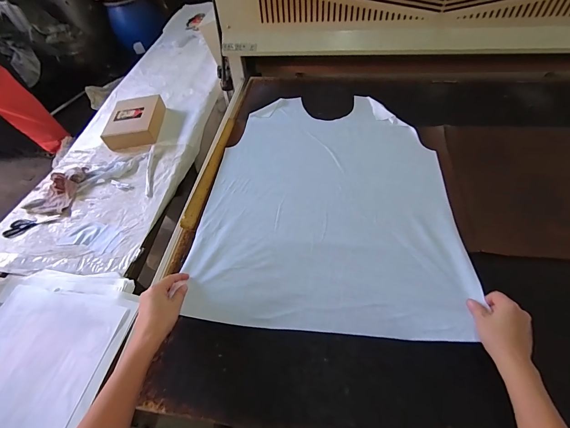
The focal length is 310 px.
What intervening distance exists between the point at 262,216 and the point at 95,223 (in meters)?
0.69

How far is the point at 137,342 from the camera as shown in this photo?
450 millimetres

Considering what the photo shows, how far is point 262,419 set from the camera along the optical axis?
1.511 ft

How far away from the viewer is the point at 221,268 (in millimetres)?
607

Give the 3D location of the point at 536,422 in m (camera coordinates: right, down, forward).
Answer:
(0.291, 0.241, 0.354)

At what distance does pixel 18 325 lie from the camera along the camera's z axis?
72.0 centimetres

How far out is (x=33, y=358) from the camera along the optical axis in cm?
67.3

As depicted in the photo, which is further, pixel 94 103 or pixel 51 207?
pixel 94 103

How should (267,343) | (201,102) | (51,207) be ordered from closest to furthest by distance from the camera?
(267,343)
(51,207)
(201,102)

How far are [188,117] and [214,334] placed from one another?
1.10 metres

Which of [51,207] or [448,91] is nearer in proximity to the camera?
[448,91]

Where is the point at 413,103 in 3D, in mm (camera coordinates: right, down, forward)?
(413, -358, 987)

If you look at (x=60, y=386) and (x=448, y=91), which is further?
(x=448, y=91)

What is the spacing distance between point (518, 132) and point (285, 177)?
624mm

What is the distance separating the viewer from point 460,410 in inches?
18.01

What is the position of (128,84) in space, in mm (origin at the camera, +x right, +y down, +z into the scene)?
(-867, -718, 1697)

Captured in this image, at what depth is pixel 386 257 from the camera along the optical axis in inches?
23.98

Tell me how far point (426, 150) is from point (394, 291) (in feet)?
1.32

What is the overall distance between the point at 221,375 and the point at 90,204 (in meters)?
0.91

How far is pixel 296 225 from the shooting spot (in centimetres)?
67.6

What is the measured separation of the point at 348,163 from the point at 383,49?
19.08 inches

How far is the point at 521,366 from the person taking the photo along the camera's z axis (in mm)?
399

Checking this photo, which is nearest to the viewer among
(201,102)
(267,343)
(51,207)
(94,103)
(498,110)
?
(267,343)
